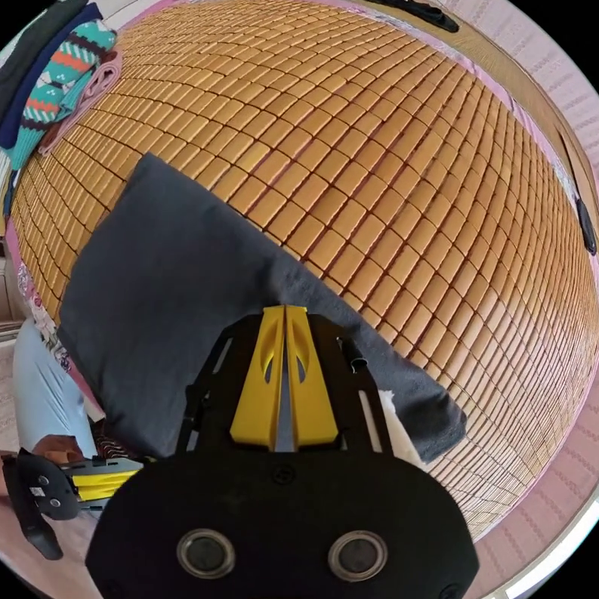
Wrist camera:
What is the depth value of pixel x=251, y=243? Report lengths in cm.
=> 20 cm
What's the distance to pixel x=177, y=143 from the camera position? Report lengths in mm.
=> 194 mm
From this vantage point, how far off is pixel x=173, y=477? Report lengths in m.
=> 0.04 m
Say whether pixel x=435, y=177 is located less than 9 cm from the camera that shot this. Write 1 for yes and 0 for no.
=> 0
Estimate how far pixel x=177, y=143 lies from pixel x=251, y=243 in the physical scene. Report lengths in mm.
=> 174 mm
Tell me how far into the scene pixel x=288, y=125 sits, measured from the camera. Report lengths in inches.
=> 8 in
